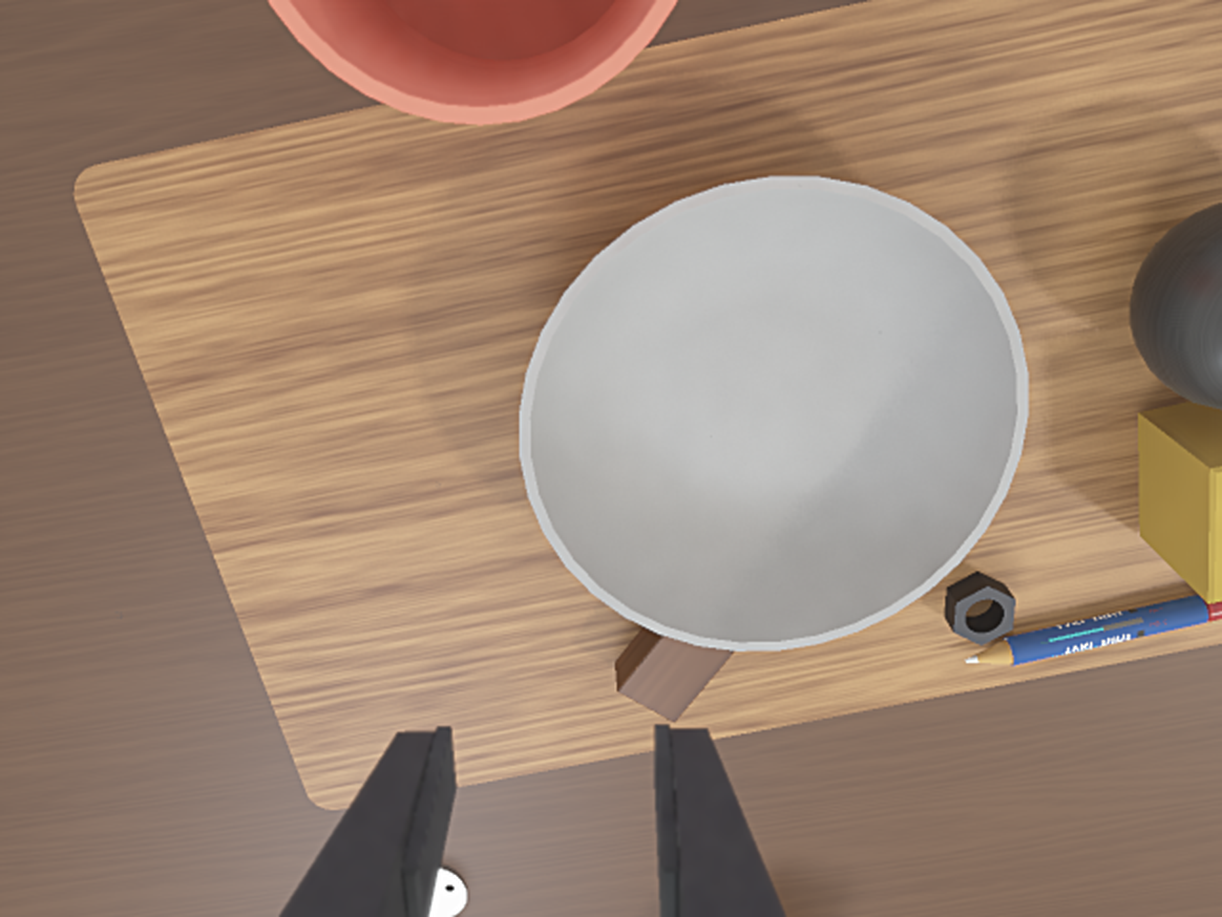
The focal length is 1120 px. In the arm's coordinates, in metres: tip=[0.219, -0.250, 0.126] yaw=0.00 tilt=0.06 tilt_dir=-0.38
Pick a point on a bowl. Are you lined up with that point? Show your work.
Bowl: at (774, 413)
Spot straight below the gripper: (554, 349)
Offset right in the image ~ 0.065 m
Offset up in the image ~ -0.029 m
Image right, in the arm's axes = (cos(yaw), sin(yaw)) = (cos(0.00), sin(0.00)) = (1.000, 0.000)
Image up, in the arm's axes = (-sin(yaw), cos(yaw)) = (0.000, 1.000)
Move = offset right * image right + offset up * image up = 0.065 * (1.000, 0.000) + (-0.029) * (0.000, 1.000) = (0.065, -0.029) m
Goal = tip + move = (0.219, -0.250) + (0.065, -0.029) = (0.284, -0.279) m
Length of the move = sqrt(0.065**2 + (-0.029)**2) = 0.071 m
Lined up (within 0.02 m)? 0.071 >= 0.02, so no
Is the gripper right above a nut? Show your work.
Nut: at (988, 619)
Spot straight below the gripper: (554, 349)
Offset right in the image ~ 0.138 m
Offset up in the image ~ -0.104 m
Image right, in the arm's axes = (cos(yaw), sin(yaw)) = (cos(0.00), sin(0.00)) = (1.000, 0.000)
Image up, in the arm's axes = (-sin(yaw), cos(yaw)) = (0.000, 1.000)
Move = offset right * image right + offset up * image up = 0.138 * (1.000, 0.000) + (-0.104) * (0.000, 1.000) = (0.138, -0.104) m
Goal = tip + move = (0.219, -0.250) + (0.138, -0.104) = (0.357, -0.354) m
Length of the move = sqrt(0.138**2 + (-0.104)**2) = 0.173 m
Lined up (within 0.02 m)? 0.173 >= 0.02, so no
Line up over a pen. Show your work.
Pen: at (1100, 631)
Spot straight below the gripper: (554, 349)
Offset right in the image ~ 0.174 m
Offset up in the image ~ -0.107 m
Image right, in the arm's axes = (cos(yaw), sin(yaw)) = (cos(0.00), sin(0.00)) = (1.000, 0.000)
Image up, in the arm's axes = (-sin(yaw), cos(yaw)) = (0.000, 1.000)
Move = offset right * image right + offset up * image up = 0.174 * (1.000, 0.000) + (-0.107) * (0.000, 1.000) = (0.174, -0.107) m
Goal = tip + move = (0.219, -0.250) + (0.174, -0.107) = (0.393, -0.357) m
Length of the move = sqrt(0.174**2 + (-0.107)**2) = 0.204 m
Lined up to begin with (within 0.02 m)? 0.204 >= 0.02, so no
